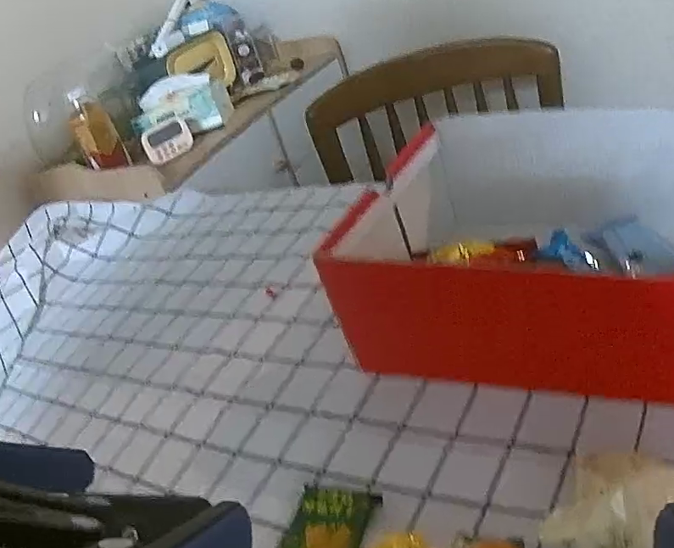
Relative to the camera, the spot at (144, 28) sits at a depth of 127.7 centimeters.
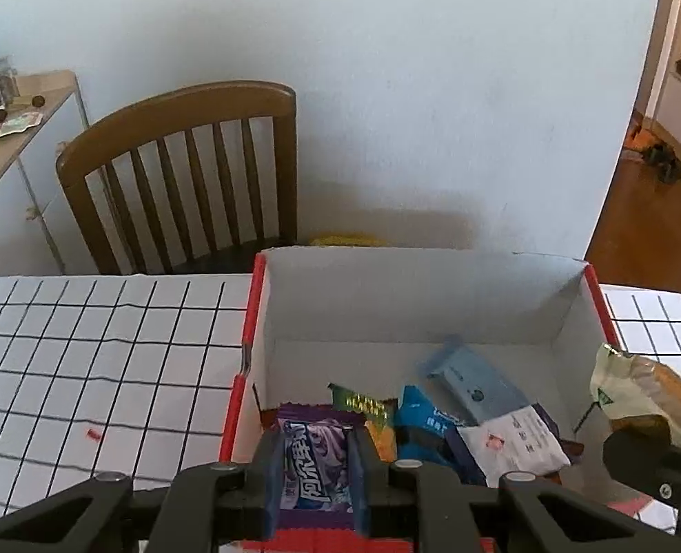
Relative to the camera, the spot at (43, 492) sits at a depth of 35.3 centimeters.
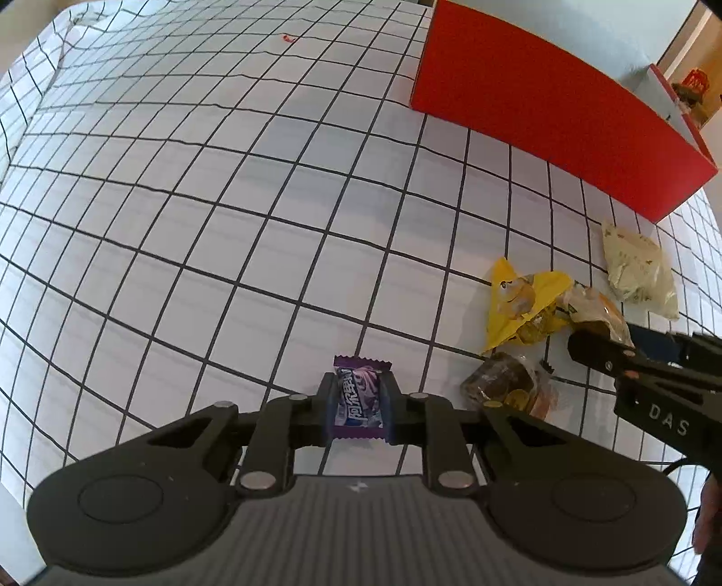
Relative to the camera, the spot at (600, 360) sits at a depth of 13.9 centimeters.
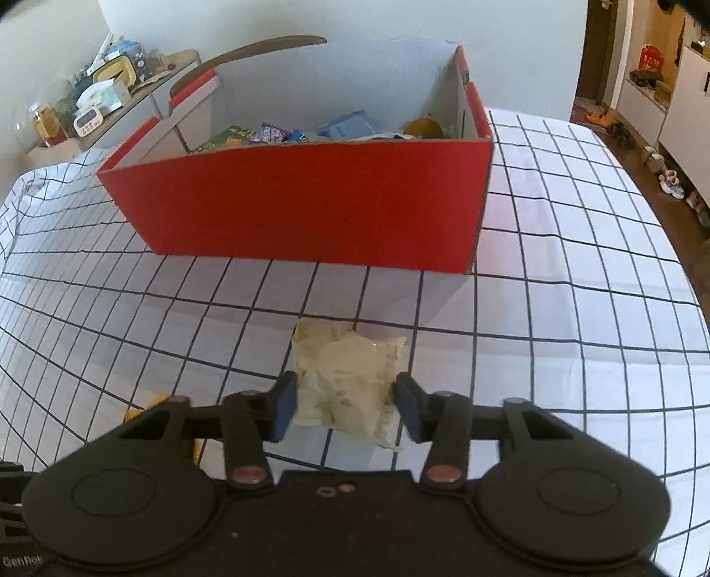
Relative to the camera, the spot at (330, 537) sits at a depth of 4.2 centimeters.
